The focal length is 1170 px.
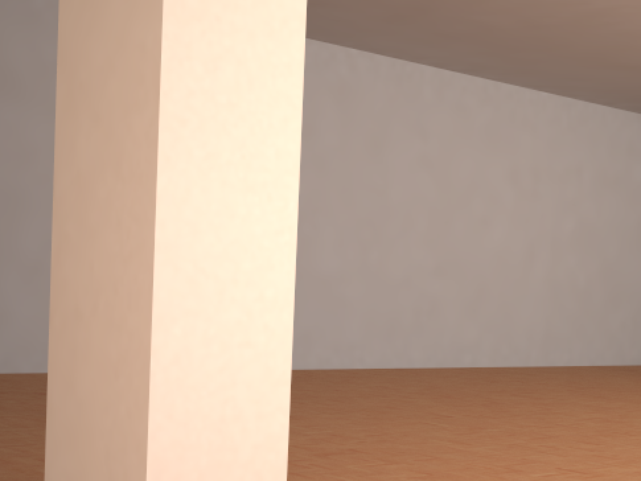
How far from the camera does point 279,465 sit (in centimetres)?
491

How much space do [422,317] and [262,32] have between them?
1104 cm

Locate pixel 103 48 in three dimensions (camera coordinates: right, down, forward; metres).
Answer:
(-0.86, -0.77, 4.97)

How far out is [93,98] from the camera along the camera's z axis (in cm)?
503

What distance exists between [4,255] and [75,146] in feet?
24.5

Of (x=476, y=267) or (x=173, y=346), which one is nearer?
(x=173, y=346)

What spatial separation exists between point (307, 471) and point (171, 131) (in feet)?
8.80

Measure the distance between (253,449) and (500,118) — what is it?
483 inches

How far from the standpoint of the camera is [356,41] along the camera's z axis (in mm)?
14493

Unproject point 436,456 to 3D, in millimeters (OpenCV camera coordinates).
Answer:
(735, 1375, 7368)

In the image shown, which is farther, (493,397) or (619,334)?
(619,334)

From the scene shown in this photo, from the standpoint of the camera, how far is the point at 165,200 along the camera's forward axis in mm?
4602

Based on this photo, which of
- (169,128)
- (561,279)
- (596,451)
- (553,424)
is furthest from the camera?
(561,279)

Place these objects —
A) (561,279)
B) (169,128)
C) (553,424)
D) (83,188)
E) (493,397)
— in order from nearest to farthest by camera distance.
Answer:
(169,128) < (83,188) < (553,424) < (493,397) < (561,279)

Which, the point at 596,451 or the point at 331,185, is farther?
the point at 331,185

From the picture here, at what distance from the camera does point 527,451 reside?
7764mm

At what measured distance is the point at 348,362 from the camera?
586 inches

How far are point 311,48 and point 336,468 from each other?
8.60 metres

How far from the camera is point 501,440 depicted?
8.28 m

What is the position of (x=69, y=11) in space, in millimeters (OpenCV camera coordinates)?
(-1049, -959, 5237)

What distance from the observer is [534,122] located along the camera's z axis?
16933 mm

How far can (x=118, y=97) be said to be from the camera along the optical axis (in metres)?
4.85

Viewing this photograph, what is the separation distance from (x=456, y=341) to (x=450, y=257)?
1.17 m
